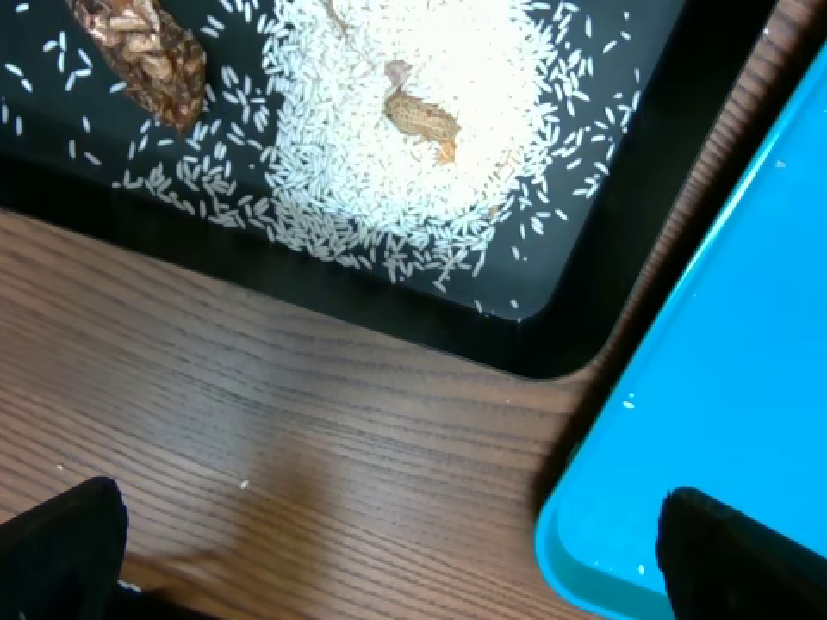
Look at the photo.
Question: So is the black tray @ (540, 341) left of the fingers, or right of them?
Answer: right

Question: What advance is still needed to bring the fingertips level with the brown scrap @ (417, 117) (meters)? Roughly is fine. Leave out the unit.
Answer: 0.15

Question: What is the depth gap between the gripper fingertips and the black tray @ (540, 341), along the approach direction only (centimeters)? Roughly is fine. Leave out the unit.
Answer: 13

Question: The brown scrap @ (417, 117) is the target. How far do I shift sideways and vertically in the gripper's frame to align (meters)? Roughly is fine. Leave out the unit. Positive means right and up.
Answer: 0.01, 0.05

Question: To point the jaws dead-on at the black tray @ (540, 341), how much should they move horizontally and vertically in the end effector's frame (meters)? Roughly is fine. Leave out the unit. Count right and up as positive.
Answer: 0.06, -0.04

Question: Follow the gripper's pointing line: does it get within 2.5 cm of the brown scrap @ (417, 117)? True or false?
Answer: false

